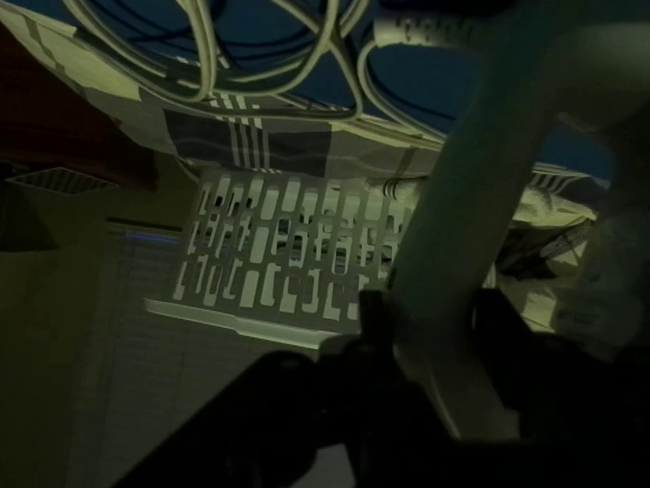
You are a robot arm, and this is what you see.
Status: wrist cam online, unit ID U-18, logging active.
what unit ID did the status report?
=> The unit ID is U-18.
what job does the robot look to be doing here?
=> Probably ironing cloth
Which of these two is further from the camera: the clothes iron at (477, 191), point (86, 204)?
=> point (86, 204)
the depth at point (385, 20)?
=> 0.20 m
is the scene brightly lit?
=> No, it's dim
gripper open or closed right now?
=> Closed around a pale handle
